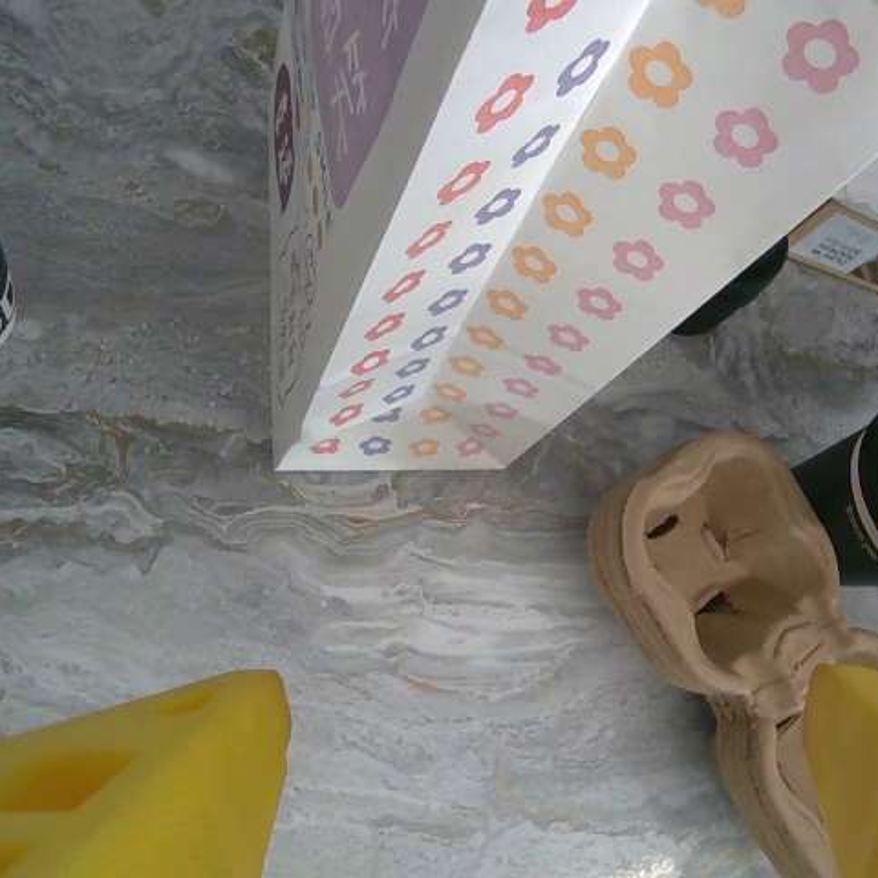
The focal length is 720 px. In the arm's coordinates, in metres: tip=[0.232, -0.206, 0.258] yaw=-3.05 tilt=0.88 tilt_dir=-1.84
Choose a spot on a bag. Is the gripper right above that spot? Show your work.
Bag: pixel (518, 183)
Going straight down, the gripper lands at: (321, 711)
Gap right in the image ~ 0.012 m
Gap up in the image ~ 0.123 m
Image right, in the arm's axes = (cos(yaw), sin(yaw)) = (cos(-3.05), sin(-3.05)) = (-0.996, -0.091)
Image up, in the arm's axes = (-sin(yaw), cos(yaw)) = (0.091, -0.996)
Move = gap right * image right + gap up * image up = 0.012 * (-0.996, -0.091) + 0.123 * (0.091, -0.996) = (-0.001, -0.124) m
Goal = tip + move = (0.232, -0.206) + (-0.001, -0.124) = (0.231, -0.330) m
Length of the move = sqrt((-0.001)**2 + (-0.124)**2) = 0.124 m
Lined up (within 0.02 m)? 0.124 >= 0.02, so no
